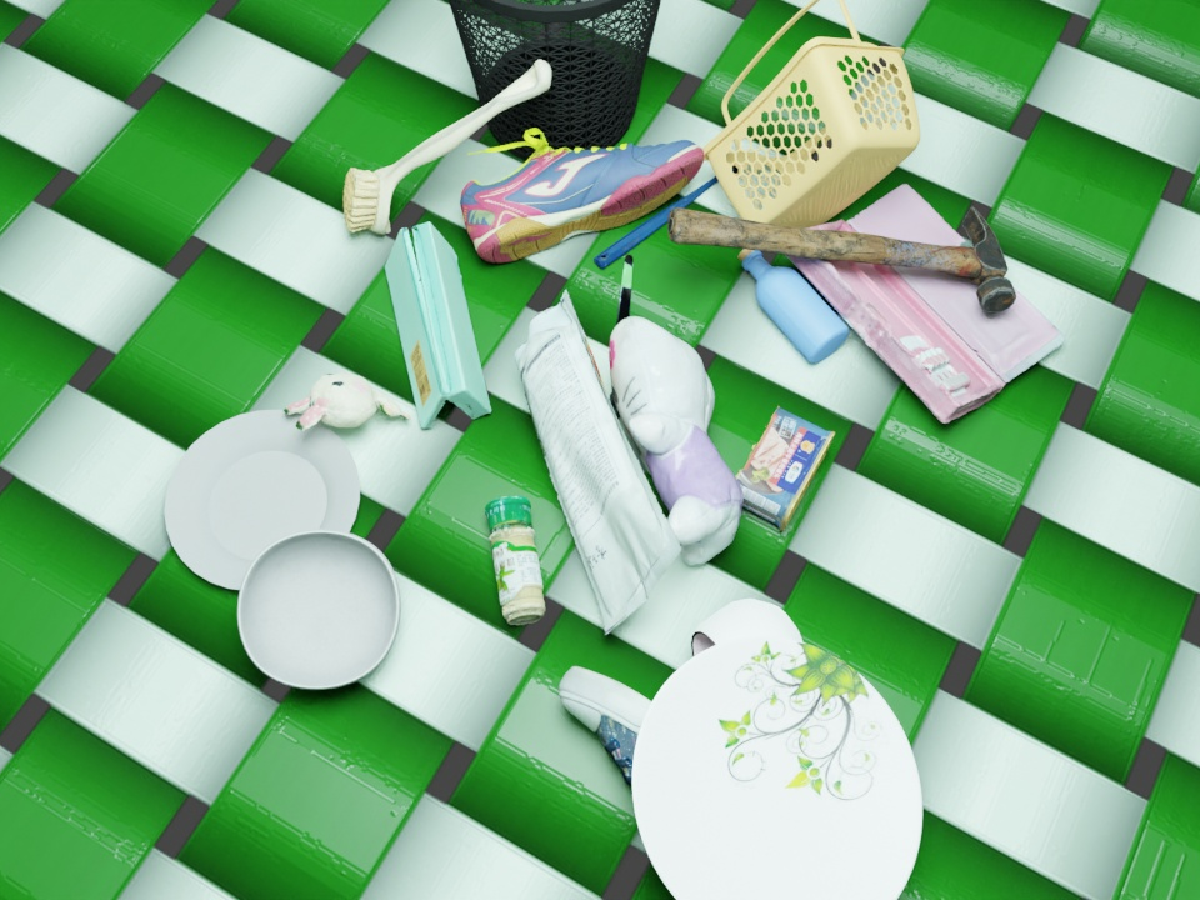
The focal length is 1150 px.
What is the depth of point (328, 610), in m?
0.933
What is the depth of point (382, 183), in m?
1.041
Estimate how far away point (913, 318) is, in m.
1.077
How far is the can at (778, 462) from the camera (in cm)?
103.1
